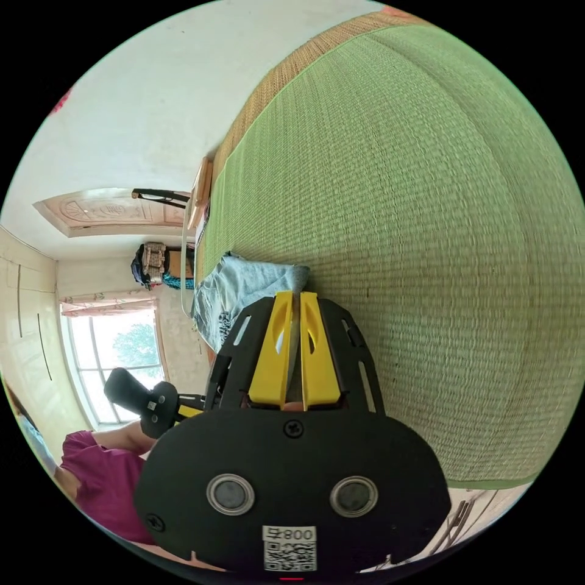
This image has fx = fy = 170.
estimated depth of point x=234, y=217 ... 0.465 m.
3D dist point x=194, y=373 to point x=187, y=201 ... 3.303 m.
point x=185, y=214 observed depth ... 1.061 m.
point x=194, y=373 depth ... 3.018 m.
